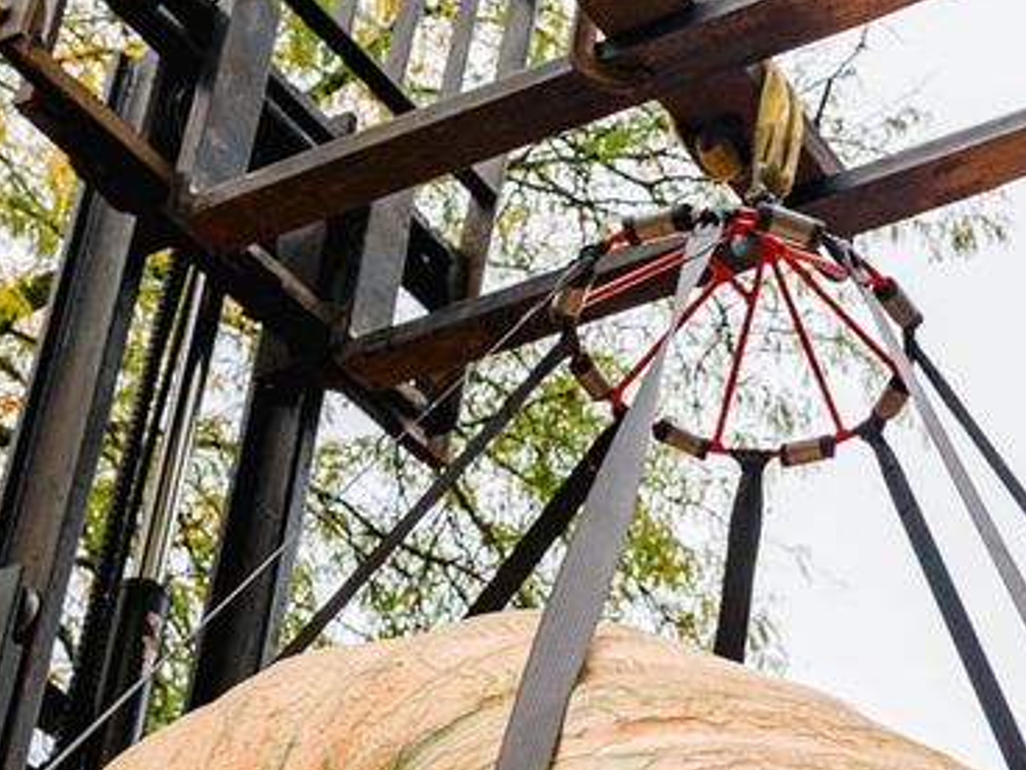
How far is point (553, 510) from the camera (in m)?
2.348
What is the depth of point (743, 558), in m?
2.426
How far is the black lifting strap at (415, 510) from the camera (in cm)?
219.3
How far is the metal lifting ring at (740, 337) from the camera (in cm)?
230.7
